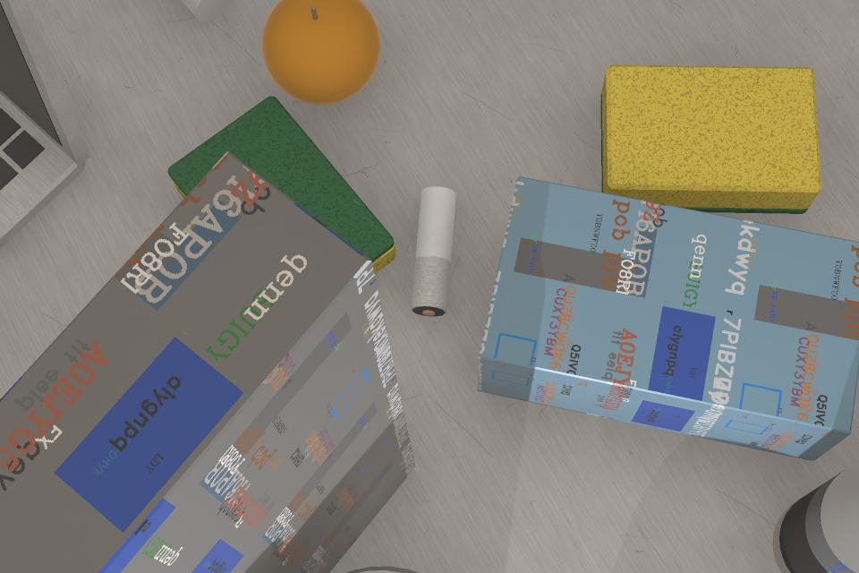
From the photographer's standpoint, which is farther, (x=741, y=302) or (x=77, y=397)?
(x=741, y=302)

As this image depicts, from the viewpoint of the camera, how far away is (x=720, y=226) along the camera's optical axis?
61.8cm

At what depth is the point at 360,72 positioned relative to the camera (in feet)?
2.235

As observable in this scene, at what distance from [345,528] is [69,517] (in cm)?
27.1

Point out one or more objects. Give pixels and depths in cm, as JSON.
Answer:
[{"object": "battery", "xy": [433, 252], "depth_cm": 67.1}, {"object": "box", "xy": [675, 320], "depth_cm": 60.5}]

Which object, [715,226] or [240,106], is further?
[240,106]

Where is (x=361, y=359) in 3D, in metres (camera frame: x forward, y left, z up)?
(0.418, 0.022, -0.023)

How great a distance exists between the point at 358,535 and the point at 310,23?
0.841 feet

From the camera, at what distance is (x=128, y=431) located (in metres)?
0.344

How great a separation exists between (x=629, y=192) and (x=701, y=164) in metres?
0.038

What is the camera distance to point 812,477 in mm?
648

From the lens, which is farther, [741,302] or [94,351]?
[741,302]

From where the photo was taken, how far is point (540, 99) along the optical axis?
0.715 meters

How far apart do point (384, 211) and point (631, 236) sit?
14.4 centimetres

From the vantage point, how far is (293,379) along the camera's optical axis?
0.367 metres

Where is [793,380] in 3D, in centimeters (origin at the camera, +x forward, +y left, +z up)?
(59.4, -16.3, -4.2)

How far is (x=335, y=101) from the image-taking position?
2.277 feet

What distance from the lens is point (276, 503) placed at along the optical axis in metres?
0.448
